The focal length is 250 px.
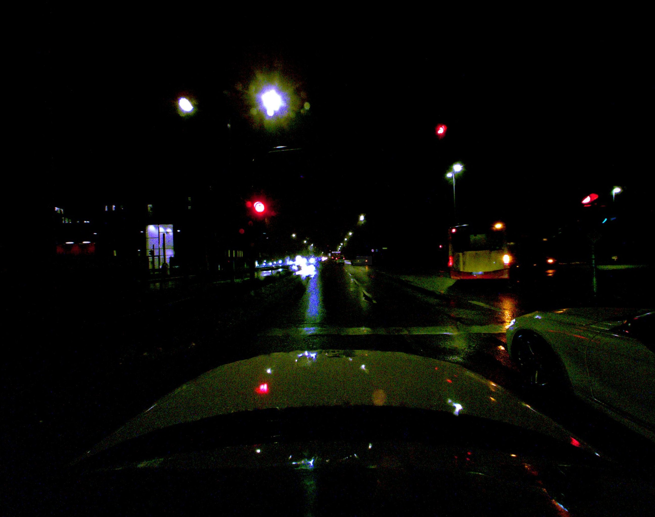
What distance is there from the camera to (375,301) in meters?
8.47

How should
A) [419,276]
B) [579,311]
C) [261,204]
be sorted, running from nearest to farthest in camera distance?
[579,311] < [261,204] < [419,276]

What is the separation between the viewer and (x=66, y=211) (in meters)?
2.80

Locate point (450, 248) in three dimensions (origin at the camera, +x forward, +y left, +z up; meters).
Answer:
(12.22, -5.93, 0.43)

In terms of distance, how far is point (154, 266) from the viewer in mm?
27774

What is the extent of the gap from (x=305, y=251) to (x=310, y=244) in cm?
158

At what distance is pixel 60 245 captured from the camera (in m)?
2.97

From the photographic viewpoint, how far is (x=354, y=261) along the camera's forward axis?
46.5 m

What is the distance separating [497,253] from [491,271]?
87 cm

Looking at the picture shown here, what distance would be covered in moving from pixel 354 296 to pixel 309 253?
3298 centimetres

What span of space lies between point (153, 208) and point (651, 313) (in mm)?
53406

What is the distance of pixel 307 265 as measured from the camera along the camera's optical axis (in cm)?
4976

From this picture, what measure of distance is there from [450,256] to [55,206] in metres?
13.1

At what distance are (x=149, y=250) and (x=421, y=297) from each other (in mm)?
29441

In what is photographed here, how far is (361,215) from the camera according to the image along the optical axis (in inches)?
2102

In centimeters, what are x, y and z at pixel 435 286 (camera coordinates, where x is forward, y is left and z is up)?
(1234, -518, -145)

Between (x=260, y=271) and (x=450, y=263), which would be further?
(x=260, y=271)

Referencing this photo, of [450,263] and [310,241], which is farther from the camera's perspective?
[310,241]

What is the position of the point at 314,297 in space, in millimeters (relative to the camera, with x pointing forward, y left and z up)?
(9667, 706, -1563)

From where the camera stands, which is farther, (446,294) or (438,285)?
(438,285)

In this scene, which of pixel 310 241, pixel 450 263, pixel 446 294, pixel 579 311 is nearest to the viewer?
pixel 579 311

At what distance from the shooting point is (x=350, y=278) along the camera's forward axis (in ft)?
57.1

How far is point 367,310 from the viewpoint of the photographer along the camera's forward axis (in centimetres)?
713
